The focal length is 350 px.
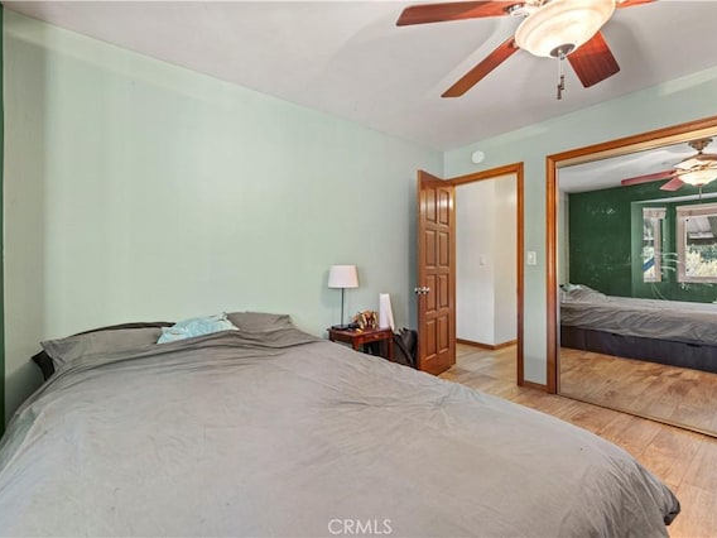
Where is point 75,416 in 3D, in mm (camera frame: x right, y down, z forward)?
(-967, 501, 1193)

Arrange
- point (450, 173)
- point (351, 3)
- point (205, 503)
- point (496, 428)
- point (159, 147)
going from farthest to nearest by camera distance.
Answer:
point (450, 173), point (159, 147), point (351, 3), point (496, 428), point (205, 503)

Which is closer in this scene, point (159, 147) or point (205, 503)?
point (205, 503)

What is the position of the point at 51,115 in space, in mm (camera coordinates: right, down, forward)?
(-1685, -841, 1917)

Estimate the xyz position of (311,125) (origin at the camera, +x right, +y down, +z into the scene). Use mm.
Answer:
(-395, -1195, 2916)

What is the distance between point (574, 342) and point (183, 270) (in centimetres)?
334

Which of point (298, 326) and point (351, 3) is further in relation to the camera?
point (298, 326)

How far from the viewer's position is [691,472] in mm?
1897

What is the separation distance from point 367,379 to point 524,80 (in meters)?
2.29

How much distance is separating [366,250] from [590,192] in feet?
6.81

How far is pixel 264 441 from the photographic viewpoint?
1.04 meters

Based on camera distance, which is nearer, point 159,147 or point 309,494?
point 309,494

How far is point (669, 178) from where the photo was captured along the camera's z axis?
105 inches

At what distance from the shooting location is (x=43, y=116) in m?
1.90

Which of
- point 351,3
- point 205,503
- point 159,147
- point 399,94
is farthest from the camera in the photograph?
point 399,94

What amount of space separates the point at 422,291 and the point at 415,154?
1.50 meters

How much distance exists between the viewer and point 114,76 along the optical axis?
6.87 feet

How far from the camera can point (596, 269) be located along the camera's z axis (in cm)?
310

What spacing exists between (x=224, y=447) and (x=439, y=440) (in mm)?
628

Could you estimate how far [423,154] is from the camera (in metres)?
3.81

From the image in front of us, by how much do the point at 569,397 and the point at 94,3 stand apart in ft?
13.7

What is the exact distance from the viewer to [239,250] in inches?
99.9

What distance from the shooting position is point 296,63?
7.44 feet
